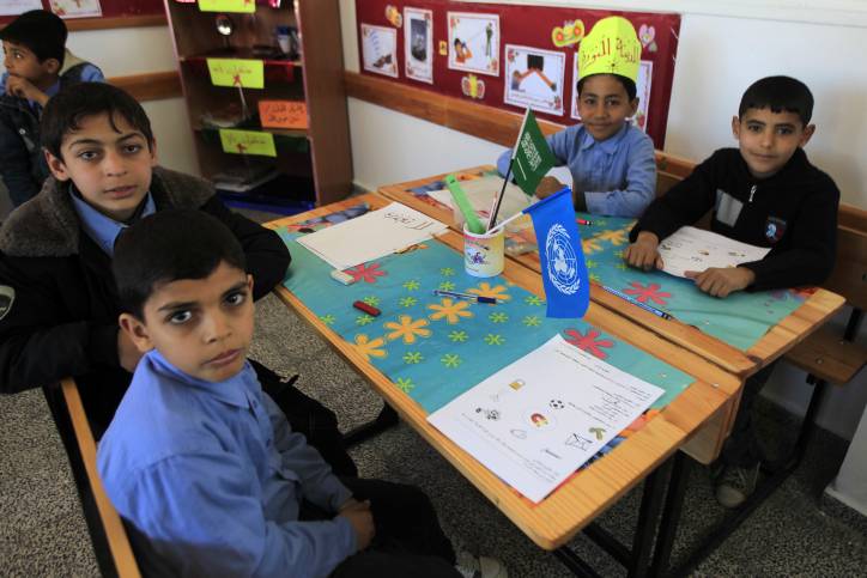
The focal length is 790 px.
<question>Measure the width of the boy in black jacket seen at (753, 217) from the image. Tell me briefly.</question>
<answer>1.2 ft wide.</answer>
<question>Planning a pinch grasp: is the white worksheet seen at (545, 414) narrower than the 0.4 ft finger gap?</question>
<answer>no</answer>
<question>Estimate the yellow paper cap's real width, not how big it looks in the image. Tell me briefly.</question>
<answer>0.5 ft or so.</answer>
<question>How long is the white worksheet seen at (545, 414) in actual size? Tell me briefly.</question>
<answer>I'd say 1.0 ft.</answer>
<question>In terms of distance to the camera, which is greater: the white worksheet seen at (545, 414) or the boy in black jacket seen at (753, 217)? Tell me briefly.</question>
<answer>The boy in black jacket is deeper.</answer>
<question>Looking at this photo, is the blue pen seen at (637, 303) or the yellow paper cap farther from where the picture was taken? Tell me briefly.</question>
<answer>Looks like the yellow paper cap.</answer>
